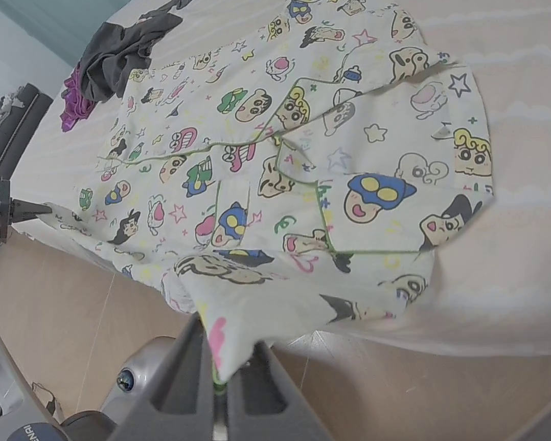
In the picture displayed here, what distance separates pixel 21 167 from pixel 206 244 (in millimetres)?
1254

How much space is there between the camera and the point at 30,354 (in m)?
0.982

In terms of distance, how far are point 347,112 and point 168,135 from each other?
26.9cm

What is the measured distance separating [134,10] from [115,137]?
104.1cm

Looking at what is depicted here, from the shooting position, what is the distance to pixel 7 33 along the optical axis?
4.243 ft

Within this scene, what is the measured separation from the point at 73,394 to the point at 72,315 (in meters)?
0.352

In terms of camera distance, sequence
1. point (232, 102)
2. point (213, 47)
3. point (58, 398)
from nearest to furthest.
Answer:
point (232, 102), point (213, 47), point (58, 398)

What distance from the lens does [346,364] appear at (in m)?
0.570

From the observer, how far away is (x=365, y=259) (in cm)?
20.0

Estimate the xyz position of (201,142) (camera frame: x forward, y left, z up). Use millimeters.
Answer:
(336, 98, 104)

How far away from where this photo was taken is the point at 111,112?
533mm

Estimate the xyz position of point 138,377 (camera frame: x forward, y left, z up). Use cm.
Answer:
(44.1, 24.6, -31.7)

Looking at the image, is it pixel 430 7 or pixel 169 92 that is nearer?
pixel 430 7

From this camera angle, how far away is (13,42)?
1375 millimetres

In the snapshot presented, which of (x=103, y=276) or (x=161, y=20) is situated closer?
(x=161, y=20)

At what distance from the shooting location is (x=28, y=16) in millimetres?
1272

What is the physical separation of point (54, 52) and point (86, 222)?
9.511 feet

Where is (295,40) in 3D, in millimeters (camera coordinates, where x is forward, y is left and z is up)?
(327, -39, 251)

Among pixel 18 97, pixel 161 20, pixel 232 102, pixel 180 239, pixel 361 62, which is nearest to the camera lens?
pixel 361 62

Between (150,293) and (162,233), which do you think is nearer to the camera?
(162,233)

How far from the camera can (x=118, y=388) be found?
17.80 inches

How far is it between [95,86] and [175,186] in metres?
0.507

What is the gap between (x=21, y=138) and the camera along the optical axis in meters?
1.672
